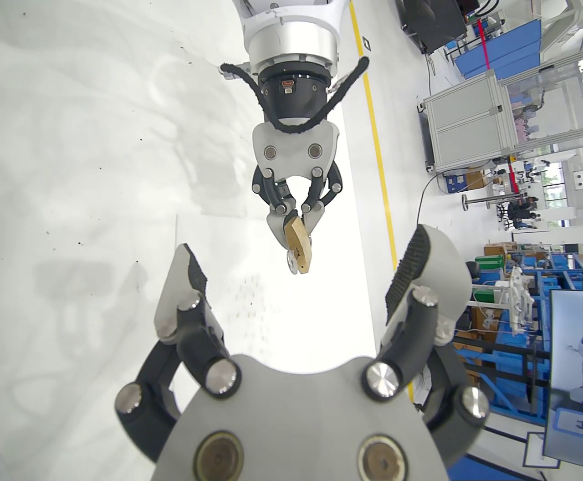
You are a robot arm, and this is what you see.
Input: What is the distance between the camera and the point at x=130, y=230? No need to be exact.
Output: roughly 250 millimeters
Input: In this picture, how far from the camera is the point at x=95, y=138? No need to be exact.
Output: roughly 236 millimeters
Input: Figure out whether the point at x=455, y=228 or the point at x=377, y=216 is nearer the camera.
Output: the point at x=377, y=216
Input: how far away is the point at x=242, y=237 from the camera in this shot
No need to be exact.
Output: roughly 334 millimeters
